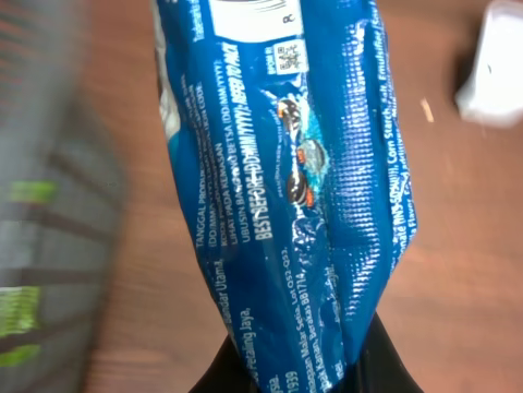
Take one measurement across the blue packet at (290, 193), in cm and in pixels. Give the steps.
Physical size ≈ 4.4 cm
Opposite edges: (183, 212), (409, 173)
Size in pixels = √((409 - 183)² + (212 - 173)²) = 229 px
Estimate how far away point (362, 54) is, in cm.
6.6
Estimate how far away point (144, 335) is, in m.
0.40
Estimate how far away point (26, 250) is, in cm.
37.7
